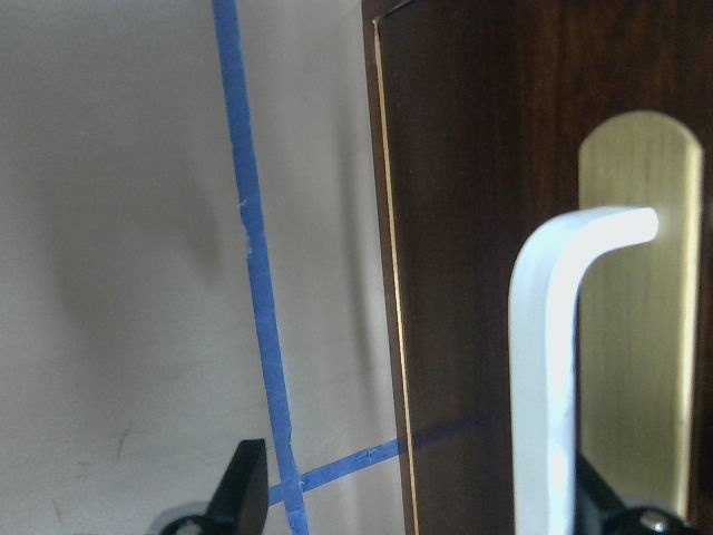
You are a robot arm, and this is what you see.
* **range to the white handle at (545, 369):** 117 millimeters
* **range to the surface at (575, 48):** 140 millimeters
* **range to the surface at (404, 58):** 219 millimeters
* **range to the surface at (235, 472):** 129 millimeters
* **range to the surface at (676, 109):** 118 millimeters
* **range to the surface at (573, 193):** 149 millimeters
